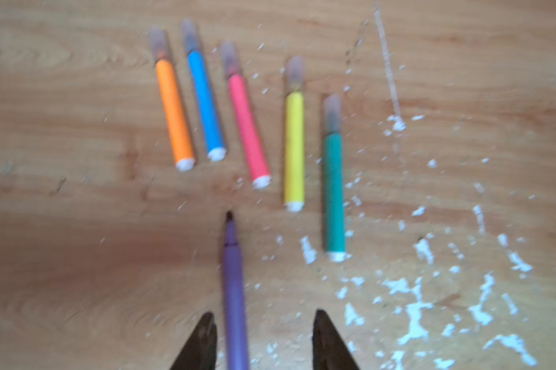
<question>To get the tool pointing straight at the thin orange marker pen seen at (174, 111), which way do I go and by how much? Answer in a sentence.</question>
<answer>The alignment correction needed for the thin orange marker pen seen at (174, 111) in the end effector's frame is 70 mm left and 31 mm up.</answer>
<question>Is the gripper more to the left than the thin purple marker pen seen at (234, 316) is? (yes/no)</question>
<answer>no</answer>
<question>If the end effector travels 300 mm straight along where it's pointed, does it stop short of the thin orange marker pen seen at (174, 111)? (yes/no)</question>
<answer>no</answer>
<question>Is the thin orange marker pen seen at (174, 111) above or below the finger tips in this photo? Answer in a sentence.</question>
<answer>The thin orange marker pen seen at (174, 111) appears above the finger tips in the photo.</answer>
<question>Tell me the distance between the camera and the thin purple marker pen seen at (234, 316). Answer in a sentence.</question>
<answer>Along the camera's viewing axis, the thin purple marker pen seen at (234, 316) is 192 mm out.</answer>
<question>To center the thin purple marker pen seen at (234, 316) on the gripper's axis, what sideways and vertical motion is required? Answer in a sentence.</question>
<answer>The sideways and vertical offset from the gripper's axis to the thin purple marker pen seen at (234, 316) is 16 mm left and 84 mm down.</answer>
